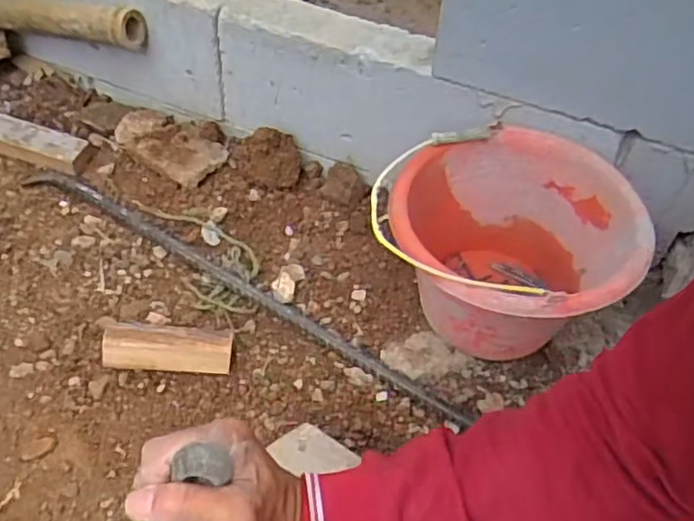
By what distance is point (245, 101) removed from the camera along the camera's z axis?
1055mm

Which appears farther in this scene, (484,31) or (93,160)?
(93,160)

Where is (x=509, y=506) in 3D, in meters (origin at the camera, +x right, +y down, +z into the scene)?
(0.099, 0.149, 0.386)

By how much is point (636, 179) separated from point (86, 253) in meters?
0.772

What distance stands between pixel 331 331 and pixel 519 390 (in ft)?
0.854

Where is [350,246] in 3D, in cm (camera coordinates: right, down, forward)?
(0.5, -2.1, 97.3)

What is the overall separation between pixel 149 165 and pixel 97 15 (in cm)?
23.9

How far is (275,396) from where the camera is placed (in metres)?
0.776

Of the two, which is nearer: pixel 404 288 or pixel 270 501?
pixel 270 501

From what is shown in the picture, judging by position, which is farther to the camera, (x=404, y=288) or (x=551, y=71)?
(x=404, y=288)

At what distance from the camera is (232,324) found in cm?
85.7

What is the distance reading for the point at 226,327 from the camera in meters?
0.847

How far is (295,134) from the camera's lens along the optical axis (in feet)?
3.462

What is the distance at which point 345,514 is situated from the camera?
1.349 ft

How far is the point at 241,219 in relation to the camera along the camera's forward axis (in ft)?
3.308

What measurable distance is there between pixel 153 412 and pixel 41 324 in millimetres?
195

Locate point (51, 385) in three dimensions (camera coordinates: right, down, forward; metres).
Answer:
(-0.339, 0.144, 0.731)

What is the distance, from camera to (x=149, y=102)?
3.801 ft

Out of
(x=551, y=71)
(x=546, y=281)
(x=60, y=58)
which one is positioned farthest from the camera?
(x=60, y=58)

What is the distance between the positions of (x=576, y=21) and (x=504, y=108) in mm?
145

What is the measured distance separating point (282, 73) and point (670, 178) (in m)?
0.572

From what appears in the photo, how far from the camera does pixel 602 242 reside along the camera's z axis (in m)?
0.800

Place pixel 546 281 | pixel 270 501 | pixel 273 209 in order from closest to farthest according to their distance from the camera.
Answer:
pixel 270 501 → pixel 546 281 → pixel 273 209
